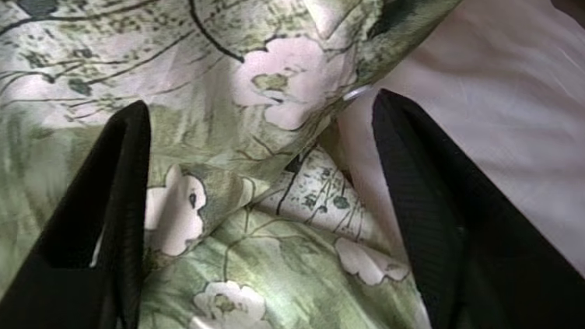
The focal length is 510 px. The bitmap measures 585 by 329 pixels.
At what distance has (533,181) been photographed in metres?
0.35

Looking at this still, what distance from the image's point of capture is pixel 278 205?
0.29m

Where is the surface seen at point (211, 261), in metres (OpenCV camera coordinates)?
(-0.042, 0.050, 0.259)

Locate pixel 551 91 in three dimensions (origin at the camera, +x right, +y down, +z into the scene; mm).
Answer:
(173, -51, 371)

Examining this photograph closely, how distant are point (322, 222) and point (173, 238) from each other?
8.5 cm

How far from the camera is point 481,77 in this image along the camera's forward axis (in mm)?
362

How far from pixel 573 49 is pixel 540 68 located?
3.9 centimetres

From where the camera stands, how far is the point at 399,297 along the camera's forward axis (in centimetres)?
27.3

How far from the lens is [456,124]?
350 millimetres

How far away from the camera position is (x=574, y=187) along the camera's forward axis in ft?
1.16

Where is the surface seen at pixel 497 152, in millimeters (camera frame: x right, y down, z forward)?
(130, -9, 351)

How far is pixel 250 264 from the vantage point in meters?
0.26

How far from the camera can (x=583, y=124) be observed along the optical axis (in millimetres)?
368

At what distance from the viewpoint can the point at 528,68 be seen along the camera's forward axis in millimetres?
373

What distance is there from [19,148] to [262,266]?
0.13 meters
